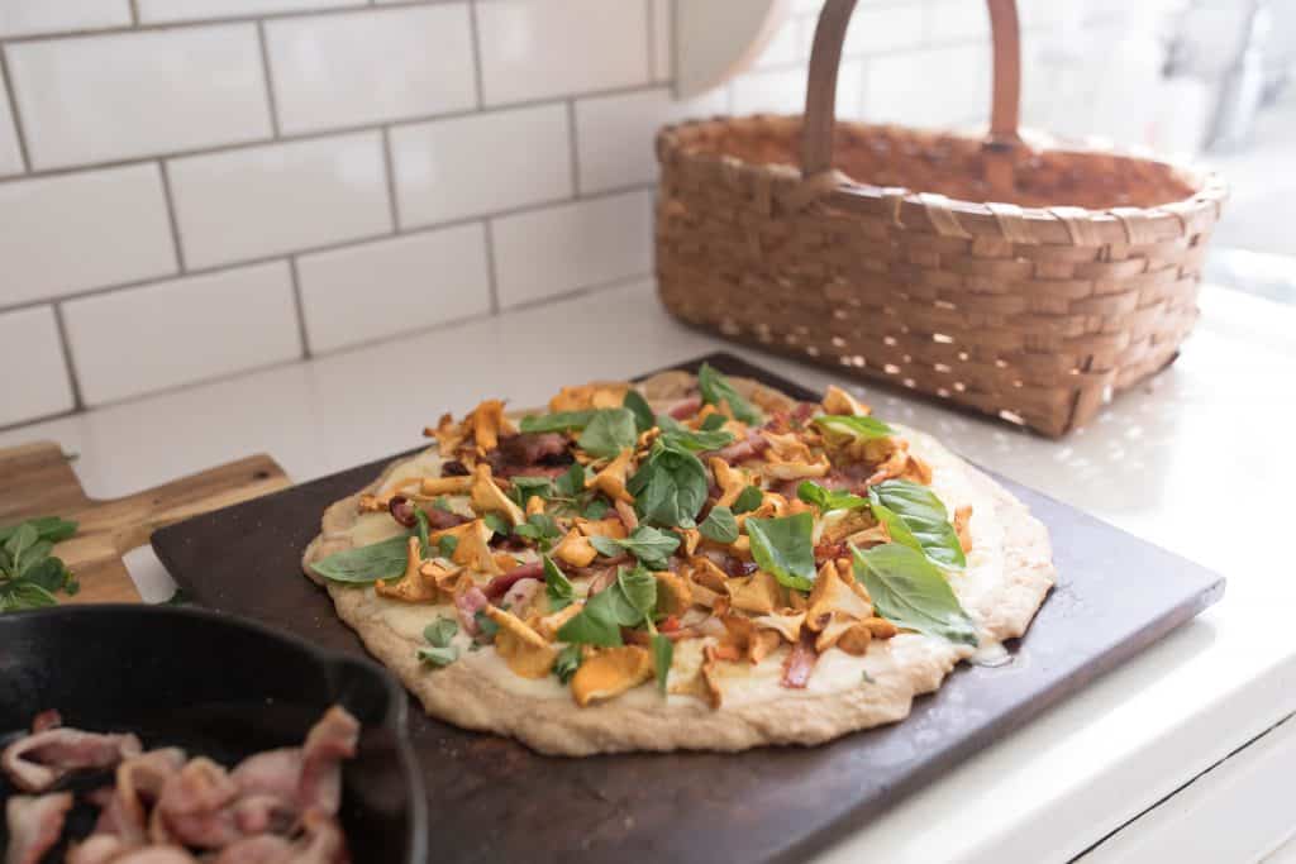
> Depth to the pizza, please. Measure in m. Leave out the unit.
0.773
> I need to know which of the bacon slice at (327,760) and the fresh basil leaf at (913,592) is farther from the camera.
fresh basil leaf
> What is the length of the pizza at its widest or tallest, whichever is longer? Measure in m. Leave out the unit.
0.329
